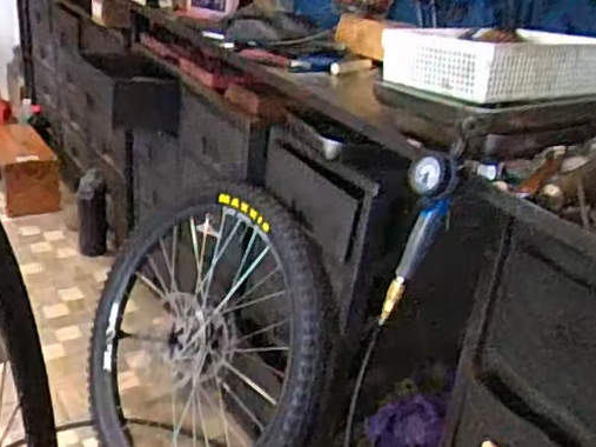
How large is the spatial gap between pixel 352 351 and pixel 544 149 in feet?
1.694

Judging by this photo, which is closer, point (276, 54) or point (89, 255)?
point (276, 54)

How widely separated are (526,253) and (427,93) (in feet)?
0.978

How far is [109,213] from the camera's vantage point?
2.289 meters

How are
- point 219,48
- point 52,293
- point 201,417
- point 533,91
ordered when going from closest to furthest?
point 533,91
point 201,417
point 219,48
point 52,293

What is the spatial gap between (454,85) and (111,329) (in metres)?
1.016

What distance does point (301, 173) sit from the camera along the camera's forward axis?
135.7 cm

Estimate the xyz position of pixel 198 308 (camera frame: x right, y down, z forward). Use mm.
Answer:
(-206, 176, 1433)

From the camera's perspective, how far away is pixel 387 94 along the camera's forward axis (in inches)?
45.05

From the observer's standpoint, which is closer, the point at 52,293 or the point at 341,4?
the point at 341,4

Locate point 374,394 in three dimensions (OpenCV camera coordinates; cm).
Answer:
(15.6, 34.8, 140.2)

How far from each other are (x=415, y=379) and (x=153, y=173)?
113.6cm

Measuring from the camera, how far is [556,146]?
3.468 feet

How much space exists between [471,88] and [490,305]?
0.317m

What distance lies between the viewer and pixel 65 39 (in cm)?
252.8

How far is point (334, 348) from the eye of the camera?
131.8 cm

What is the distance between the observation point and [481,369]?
1042mm

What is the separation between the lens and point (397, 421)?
135.2 centimetres

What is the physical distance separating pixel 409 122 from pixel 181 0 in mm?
1015

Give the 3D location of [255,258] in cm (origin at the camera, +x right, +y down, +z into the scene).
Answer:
(-8.8, 7.2, 143.9)

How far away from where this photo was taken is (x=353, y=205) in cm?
122.7

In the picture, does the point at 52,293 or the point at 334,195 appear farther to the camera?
the point at 52,293

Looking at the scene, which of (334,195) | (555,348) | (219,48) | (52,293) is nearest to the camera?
(555,348)
